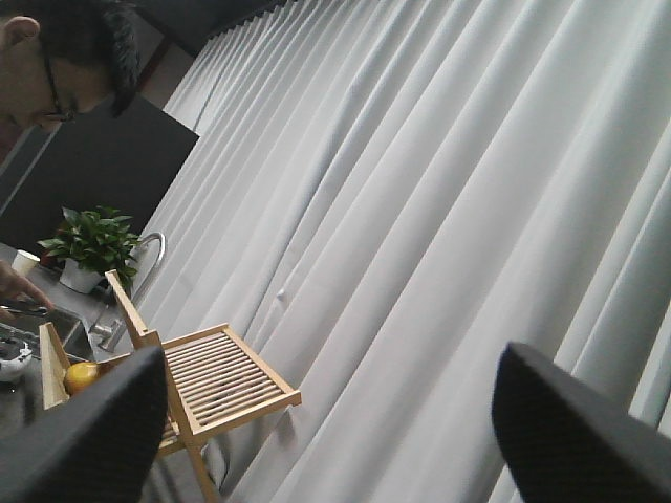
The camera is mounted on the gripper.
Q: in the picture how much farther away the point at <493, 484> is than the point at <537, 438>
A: 603 mm
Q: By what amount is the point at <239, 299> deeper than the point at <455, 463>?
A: 745 mm
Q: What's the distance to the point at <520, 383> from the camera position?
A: 104 mm
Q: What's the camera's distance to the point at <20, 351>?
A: 1053 mm
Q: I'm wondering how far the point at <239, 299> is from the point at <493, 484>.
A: 920 mm
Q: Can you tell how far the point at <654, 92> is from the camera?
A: 784 mm
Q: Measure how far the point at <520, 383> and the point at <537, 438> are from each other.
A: 11 mm
